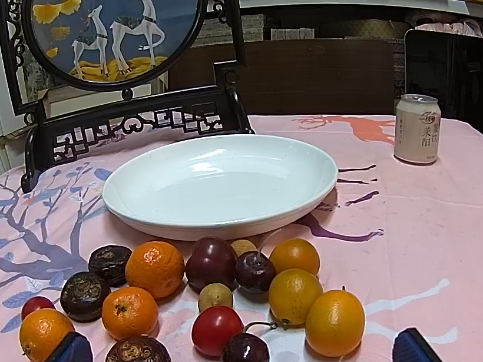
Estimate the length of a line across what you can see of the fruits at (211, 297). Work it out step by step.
True size ~ 2.4 cm
Edges: (197, 300), (232, 293)
Size in pixels = sqrt((232 - 197)**2 + (300 - 293)**2) = 36 px
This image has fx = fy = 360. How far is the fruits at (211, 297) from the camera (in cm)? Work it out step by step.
Distance from the camera = focal length * true size / size in pixels = 360 * 2.4 / 36 = 24.0 cm
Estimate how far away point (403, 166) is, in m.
0.442
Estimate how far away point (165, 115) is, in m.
0.584
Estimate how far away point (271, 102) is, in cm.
124.4
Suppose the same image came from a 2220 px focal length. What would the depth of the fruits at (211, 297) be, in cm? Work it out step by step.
Distance from the camera = focal length * true size / size in pixels = 2220 * 2.4 / 36 = 148.0 cm
